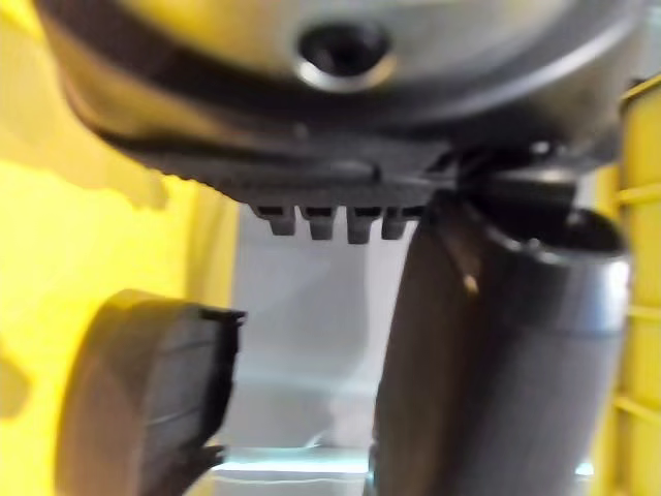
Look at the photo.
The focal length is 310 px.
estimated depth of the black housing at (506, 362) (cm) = 4.3
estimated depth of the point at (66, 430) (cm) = 15.0
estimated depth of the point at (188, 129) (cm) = 4.8
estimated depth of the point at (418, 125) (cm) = 4.6
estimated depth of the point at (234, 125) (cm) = 4.7
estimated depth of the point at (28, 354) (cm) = 12.5
